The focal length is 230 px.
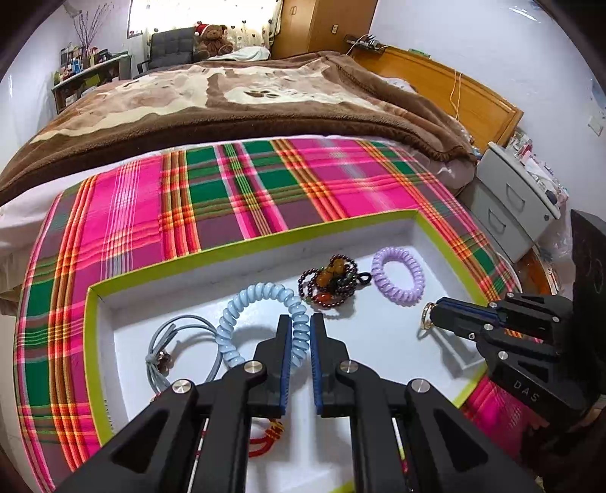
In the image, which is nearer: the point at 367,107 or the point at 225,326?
the point at 225,326

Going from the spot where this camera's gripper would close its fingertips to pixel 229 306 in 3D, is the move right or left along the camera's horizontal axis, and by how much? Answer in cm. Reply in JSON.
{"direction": "left", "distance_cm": 3.9}

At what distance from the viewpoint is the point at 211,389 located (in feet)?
0.23

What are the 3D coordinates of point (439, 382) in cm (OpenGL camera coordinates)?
(10.6, -9.1, -13.6)

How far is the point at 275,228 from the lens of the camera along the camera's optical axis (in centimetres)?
19.8

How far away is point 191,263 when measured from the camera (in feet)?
0.44

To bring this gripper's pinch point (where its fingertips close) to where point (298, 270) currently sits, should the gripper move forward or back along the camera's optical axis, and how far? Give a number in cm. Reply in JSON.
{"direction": "forward", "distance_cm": 4.1}

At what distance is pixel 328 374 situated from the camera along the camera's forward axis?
7.6 centimetres

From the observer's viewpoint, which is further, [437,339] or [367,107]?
[367,107]

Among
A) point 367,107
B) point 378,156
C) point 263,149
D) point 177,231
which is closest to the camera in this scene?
point 177,231

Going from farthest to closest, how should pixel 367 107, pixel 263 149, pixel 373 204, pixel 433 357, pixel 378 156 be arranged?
pixel 367 107 → pixel 378 156 → pixel 263 149 → pixel 373 204 → pixel 433 357

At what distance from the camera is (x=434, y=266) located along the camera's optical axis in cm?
19.7

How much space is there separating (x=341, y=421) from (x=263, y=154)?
0.28 metres

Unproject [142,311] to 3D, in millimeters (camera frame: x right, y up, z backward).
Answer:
(-106, -34, -129)

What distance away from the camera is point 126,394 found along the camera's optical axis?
97 mm

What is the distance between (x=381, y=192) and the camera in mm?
264

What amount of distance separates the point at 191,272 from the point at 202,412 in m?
0.09

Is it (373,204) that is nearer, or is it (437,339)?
(437,339)

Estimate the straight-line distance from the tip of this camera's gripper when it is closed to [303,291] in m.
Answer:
0.03

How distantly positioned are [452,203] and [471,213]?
696mm

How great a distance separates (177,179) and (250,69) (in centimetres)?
128.8

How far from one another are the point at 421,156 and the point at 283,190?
540 mm

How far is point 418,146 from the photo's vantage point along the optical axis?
0.53 meters

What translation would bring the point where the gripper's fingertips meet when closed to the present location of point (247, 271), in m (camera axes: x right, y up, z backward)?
(-0.035, 0.028, -0.027)

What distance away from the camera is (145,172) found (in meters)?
0.22

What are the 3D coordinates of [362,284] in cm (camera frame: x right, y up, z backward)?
(4.9, -1.8, -17.4)

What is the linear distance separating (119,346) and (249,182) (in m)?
0.19
